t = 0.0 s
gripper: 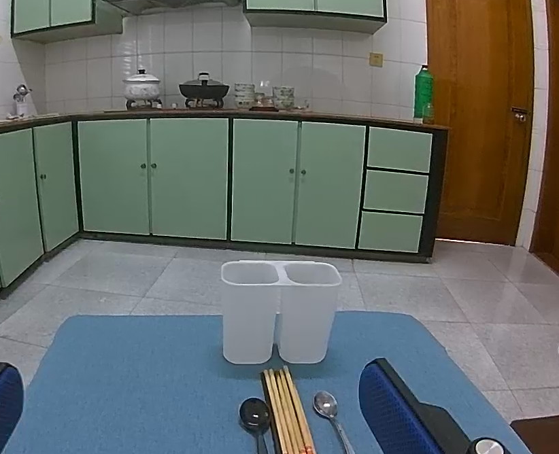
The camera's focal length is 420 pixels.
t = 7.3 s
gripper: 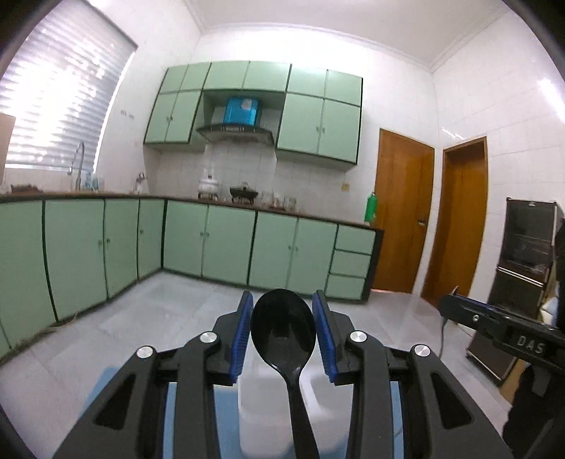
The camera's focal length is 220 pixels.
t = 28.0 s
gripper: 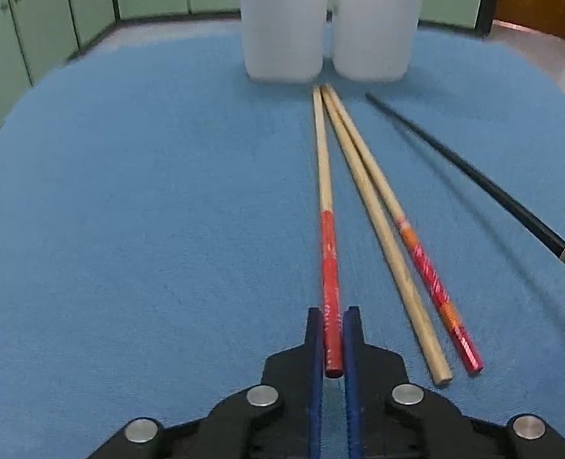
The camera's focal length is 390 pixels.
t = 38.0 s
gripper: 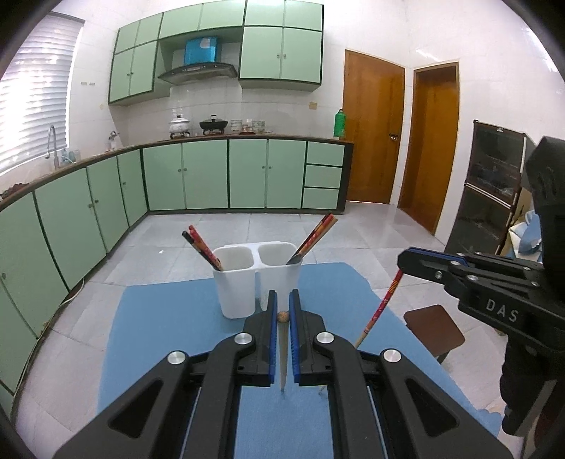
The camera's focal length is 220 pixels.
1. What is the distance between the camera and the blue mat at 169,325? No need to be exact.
It's about 14 inches away.
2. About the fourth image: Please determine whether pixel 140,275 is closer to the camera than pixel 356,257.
yep
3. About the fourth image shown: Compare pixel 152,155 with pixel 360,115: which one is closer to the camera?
It looks like pixel 152,155 is nearer.
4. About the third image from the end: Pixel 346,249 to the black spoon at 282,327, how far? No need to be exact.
They're about 76 inches apart.
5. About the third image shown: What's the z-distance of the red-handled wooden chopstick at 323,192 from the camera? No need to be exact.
It's roughly 8 inches from the lens.
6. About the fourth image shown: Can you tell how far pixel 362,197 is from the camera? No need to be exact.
It's 110 inches away.
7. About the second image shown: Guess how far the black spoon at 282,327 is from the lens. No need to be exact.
Around 4 inches.
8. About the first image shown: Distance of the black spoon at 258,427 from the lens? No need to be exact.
About 16 inches from the camera.
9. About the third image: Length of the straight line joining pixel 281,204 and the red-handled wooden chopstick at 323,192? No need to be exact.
1 inch or so.
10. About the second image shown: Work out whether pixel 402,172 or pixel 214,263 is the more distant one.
Pixel 402,172 is the more distant one.
